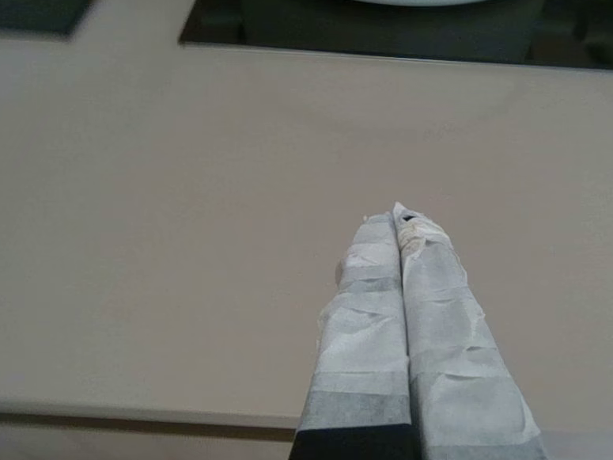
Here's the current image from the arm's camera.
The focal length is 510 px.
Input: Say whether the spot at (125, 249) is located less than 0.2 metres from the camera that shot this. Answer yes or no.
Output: no
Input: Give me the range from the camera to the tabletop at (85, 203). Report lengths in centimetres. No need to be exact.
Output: approximately 30 centimetres
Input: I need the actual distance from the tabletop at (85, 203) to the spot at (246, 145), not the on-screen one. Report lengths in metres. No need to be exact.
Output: approximately 0.10 metres
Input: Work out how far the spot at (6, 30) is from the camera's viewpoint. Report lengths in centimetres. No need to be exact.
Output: approximately 40 centimetres
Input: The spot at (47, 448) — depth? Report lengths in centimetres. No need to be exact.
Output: approximately 23 centimetres
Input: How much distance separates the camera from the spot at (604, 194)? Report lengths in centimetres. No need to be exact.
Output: approximately 29 centimetres
